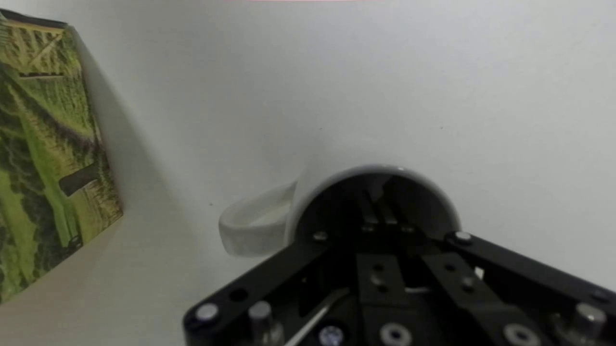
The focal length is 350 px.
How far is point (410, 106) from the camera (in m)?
0.225
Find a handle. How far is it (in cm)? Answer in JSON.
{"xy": [253, 219], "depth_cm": 25.2}
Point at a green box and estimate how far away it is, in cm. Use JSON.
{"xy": [58, 195], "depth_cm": 19.0}
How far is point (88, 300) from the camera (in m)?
0.276
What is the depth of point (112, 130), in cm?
23.3
